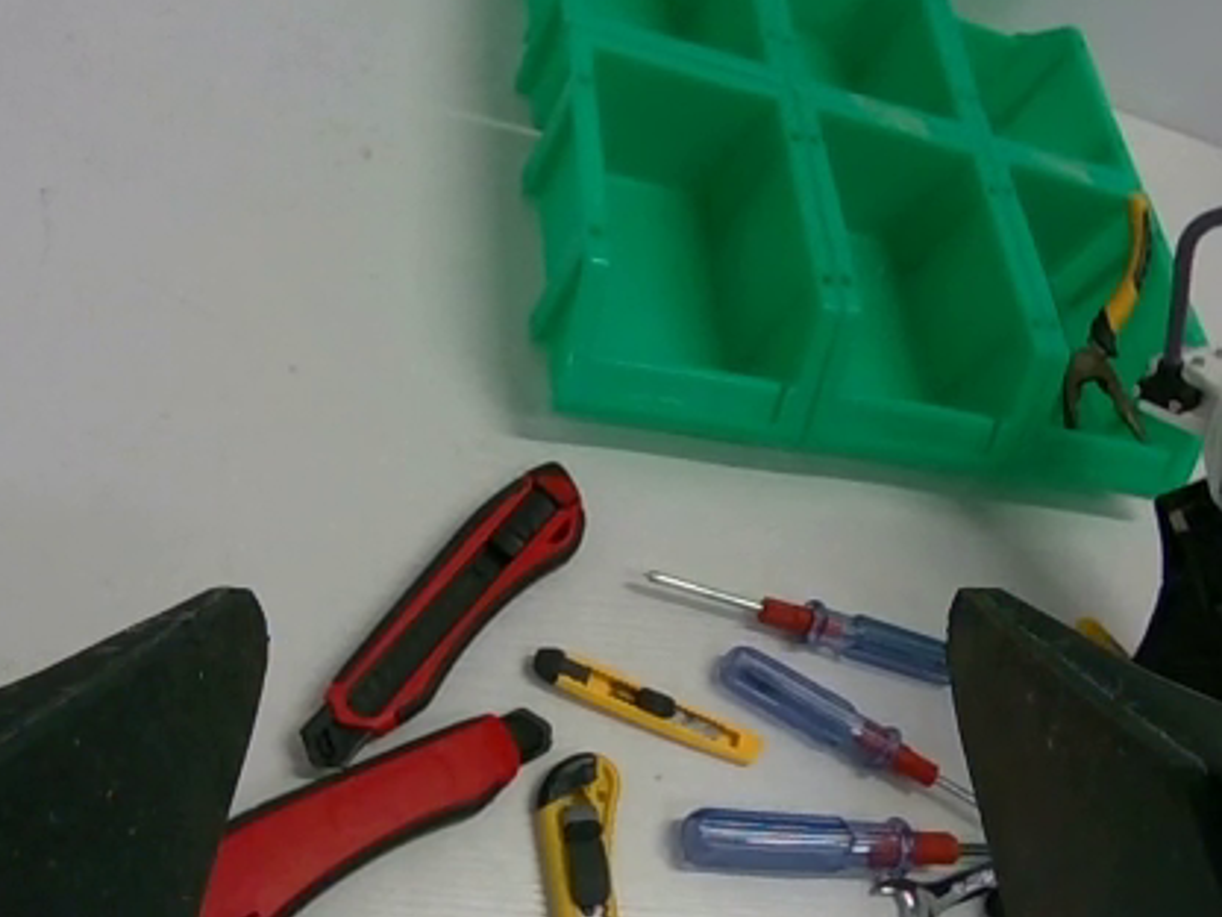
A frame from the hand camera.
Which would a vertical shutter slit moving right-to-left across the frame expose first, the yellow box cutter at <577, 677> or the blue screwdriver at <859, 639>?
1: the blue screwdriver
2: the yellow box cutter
1: the blue screwdriver

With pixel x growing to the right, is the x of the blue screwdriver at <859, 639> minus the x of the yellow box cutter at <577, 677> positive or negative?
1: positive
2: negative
1: positive

